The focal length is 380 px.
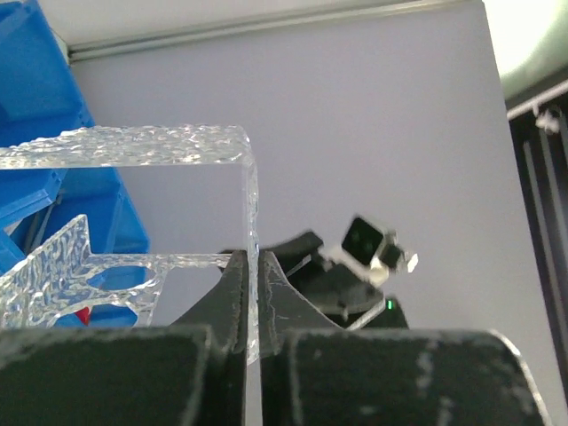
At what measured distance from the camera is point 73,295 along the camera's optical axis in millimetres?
178

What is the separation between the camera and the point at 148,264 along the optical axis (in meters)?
0.209

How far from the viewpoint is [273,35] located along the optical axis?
2.858ft

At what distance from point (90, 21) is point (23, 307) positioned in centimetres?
78.8

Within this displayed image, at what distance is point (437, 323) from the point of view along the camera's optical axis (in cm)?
84.1

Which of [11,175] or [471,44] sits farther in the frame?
[471,44]

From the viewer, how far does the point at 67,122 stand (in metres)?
0.510

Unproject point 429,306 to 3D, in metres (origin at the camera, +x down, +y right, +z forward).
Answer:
(0.203, 0.313, 0.843)

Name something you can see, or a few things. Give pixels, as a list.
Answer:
- holder (122, 146)

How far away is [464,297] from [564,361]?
2538 mm

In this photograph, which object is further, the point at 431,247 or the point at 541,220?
the point at 541,220

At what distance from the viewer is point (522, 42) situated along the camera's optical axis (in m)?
1.885

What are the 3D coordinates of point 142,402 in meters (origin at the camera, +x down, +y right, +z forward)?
(0.015, -0.011, 0.030)

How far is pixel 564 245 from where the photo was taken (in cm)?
257.7

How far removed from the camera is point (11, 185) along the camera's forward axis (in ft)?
1.350

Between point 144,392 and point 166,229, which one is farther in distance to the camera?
point 166,229

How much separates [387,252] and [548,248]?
290.4 cm

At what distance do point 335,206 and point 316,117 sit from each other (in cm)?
20.4
